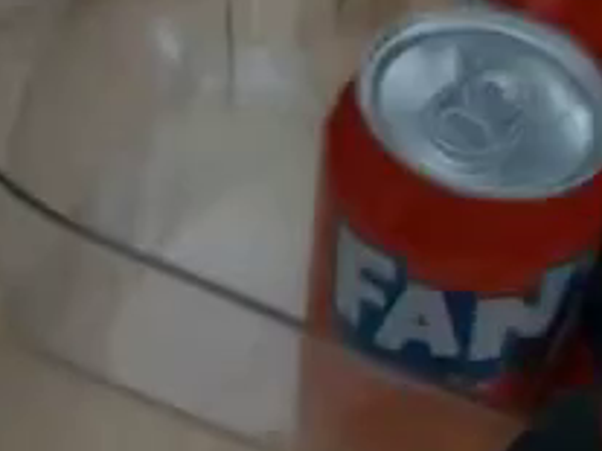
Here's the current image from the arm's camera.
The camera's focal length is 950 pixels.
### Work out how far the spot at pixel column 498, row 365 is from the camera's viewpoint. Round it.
About 21 centimeters.

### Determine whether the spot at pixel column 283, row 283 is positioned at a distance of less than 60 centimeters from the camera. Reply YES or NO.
YES.

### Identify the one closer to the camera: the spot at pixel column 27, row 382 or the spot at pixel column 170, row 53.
The spot at pixel column 27, row 382.

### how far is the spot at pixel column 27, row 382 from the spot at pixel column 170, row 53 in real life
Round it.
About 14 centimeters.

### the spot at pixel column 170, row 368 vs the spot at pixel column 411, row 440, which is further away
The spot at pixel column 170, row 368.

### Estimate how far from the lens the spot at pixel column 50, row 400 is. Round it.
About 29 centimeters.

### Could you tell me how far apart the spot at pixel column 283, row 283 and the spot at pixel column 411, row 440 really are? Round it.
About 8 centimeters.

